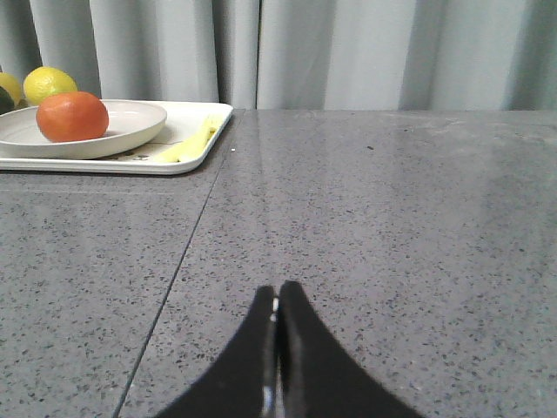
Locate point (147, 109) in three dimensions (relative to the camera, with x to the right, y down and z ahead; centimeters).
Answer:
(-17.4, -12.2, 58.5)

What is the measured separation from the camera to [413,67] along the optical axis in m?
0.676

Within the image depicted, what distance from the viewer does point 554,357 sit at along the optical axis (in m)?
0.216

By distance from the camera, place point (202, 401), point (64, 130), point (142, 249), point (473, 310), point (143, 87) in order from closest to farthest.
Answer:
point (202, 401) < point (473, 310) < point (142, 249) < point (64, 130) < point (143, 87)

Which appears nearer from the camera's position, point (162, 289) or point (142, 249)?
point (162, 289)

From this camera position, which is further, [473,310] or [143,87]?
[143,87]

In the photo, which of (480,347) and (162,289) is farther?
(162,289)

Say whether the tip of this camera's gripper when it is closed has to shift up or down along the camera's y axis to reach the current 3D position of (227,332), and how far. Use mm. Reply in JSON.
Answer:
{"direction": "down", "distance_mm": 39}

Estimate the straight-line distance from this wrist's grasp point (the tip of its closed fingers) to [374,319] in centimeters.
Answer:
13.8

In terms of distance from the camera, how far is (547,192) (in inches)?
15.71

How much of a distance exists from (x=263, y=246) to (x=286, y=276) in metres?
0.040

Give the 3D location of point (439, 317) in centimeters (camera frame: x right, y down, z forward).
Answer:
(9.1, 6.6, 24.2)

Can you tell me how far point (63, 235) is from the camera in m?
0.323

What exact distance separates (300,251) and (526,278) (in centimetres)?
14.6

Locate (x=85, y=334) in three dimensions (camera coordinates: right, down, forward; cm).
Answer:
(-10.0, 7.2, 22.8)

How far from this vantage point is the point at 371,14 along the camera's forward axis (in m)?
0.643

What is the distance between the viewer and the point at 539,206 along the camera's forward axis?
37.2 cm

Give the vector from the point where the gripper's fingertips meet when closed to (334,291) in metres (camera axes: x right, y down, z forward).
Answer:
(0.033, 0.024, 0.146)

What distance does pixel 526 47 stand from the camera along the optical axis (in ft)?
2.135

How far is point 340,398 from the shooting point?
64 millimetres

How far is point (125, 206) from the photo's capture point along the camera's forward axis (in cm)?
36.8

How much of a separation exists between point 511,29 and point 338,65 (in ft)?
0.831

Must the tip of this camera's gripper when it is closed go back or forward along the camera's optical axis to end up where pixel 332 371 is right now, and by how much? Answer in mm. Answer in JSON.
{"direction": "back", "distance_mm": 44}

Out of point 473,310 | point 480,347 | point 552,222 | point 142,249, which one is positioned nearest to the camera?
point 480,347

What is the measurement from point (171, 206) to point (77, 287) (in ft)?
0.388

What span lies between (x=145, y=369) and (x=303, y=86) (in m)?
0.571

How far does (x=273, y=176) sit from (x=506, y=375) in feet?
0.901
